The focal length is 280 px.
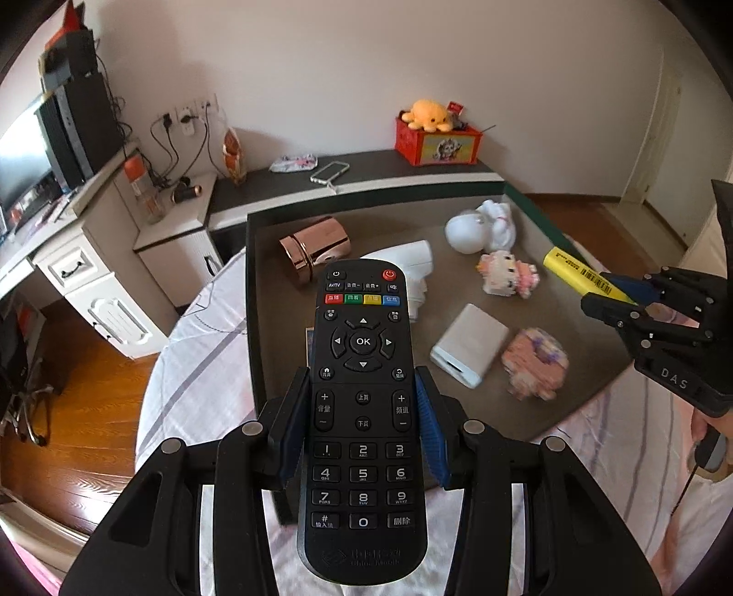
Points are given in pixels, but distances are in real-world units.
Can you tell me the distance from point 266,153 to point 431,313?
110.1cm

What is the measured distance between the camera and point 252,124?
89.3 centimetres

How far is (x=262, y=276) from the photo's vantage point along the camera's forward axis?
0.222 meters

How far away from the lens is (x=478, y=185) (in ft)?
0.872

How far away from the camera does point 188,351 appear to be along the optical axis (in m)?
0.204

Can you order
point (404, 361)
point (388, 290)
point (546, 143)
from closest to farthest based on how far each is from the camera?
point (404, 361) < point (388, 290) < point (546, 143)

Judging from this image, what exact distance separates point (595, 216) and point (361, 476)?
2.631m

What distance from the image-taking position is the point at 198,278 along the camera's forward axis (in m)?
0.939

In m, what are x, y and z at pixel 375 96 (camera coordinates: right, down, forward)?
(0.066, -0.843, 0.945)

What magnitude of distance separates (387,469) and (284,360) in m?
0.128

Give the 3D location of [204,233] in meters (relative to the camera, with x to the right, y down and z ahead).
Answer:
(-0.505, -0.221, 0.802)

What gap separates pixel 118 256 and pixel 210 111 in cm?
62.8

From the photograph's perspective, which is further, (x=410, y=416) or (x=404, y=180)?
(x=404, y=180)

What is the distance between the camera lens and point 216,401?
0.180 metres

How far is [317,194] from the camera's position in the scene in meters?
0.895

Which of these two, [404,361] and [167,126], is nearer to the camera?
[404,361]

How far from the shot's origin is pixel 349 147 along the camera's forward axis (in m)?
1.106
